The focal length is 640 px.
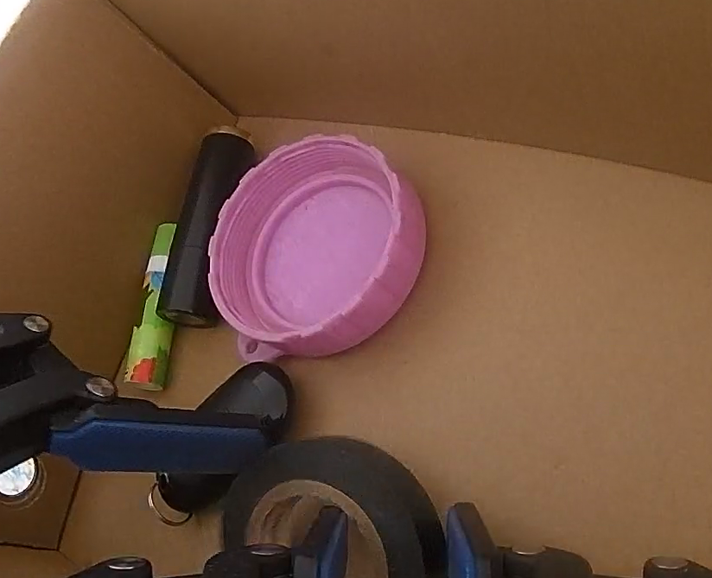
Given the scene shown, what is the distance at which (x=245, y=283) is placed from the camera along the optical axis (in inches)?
8.15

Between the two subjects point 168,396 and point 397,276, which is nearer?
point 397,276

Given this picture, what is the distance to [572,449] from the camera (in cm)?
15.5

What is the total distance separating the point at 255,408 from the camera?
19.3 cm

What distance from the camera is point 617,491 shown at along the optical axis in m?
0.146

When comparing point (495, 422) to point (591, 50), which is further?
point (495, 422)

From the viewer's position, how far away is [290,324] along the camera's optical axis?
7.75 inches

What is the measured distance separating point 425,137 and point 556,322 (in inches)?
2.94

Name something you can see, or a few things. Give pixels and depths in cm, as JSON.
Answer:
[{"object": "black tape roll", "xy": [394, 496], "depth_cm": 13.5}]

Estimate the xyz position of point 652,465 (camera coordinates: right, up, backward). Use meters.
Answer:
(0.073, -0.042, -0.143)

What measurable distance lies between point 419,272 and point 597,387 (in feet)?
0.206

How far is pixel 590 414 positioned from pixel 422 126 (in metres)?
0.103

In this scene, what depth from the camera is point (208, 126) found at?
0.805ft

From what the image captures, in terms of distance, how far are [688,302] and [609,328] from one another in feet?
0.074

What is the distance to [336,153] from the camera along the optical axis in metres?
0.199

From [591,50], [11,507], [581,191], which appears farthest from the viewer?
[11,507]

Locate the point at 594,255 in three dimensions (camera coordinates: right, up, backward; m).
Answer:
(0.065, 0.010, -0.169)

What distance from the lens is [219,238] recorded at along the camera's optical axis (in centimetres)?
20.6
